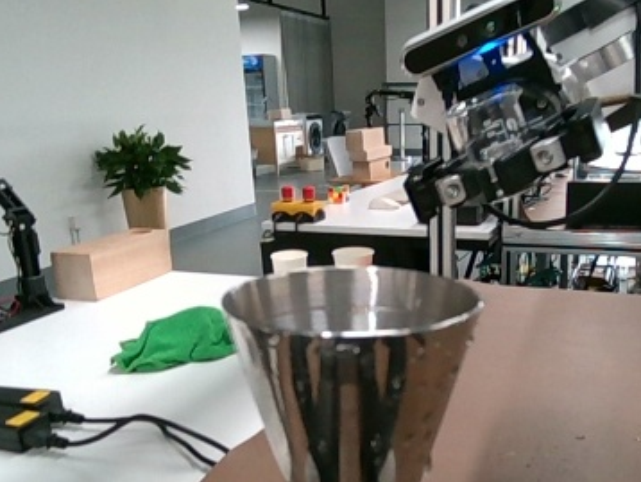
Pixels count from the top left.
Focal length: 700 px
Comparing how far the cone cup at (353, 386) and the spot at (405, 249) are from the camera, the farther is the spot at (405, 249).
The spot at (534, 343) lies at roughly 96.3 centimetres from the camera.
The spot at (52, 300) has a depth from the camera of 137.0 centimetres.
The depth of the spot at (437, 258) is 131.0 centimetres.
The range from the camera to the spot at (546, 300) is 116.9 centimetres.
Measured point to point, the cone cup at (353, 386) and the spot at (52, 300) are 136.3 centimetres apart.
